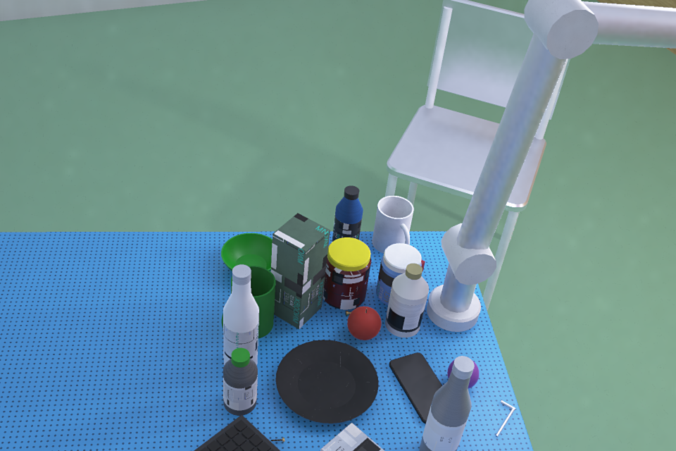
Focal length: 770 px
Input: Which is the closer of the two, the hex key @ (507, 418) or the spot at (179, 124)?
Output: The hex key @ (507, 418) is nearer the lens.
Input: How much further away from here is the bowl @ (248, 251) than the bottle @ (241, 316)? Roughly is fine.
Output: Estimated 0.3 m.
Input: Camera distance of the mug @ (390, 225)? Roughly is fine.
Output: Its depth is about 1.6 m.
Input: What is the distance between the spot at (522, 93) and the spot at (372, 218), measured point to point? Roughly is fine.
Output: Estimated: 1.7 m.
